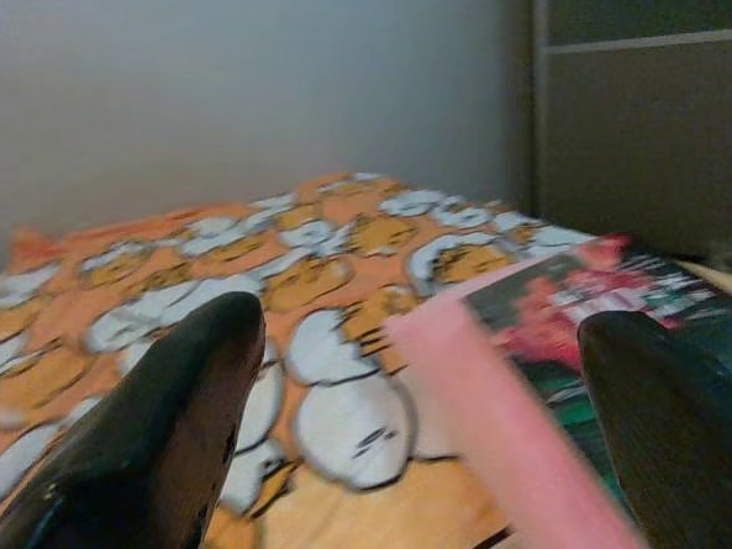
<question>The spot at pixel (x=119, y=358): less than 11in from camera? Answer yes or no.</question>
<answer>no</answer>
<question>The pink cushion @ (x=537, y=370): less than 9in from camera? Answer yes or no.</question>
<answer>no</answer>
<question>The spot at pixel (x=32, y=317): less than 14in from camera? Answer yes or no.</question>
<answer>no</answer>
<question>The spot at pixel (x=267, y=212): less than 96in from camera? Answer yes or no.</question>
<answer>yes</answer>
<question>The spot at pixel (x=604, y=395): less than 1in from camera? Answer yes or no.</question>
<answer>no</answer>
